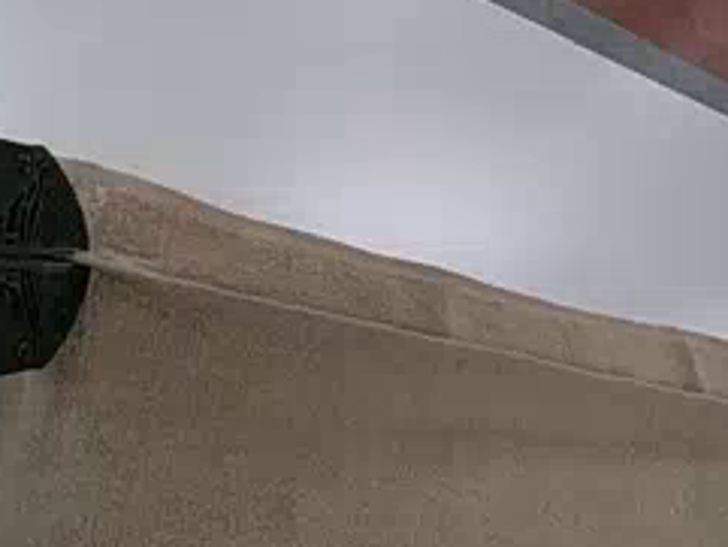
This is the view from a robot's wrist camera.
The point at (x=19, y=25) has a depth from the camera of 31 cm.
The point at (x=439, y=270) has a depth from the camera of 38 cm.
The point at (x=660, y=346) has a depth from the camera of 43 cm.
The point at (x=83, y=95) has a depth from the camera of 31 cm.
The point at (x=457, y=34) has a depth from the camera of 47 cm.
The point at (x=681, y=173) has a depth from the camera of 55 cm.
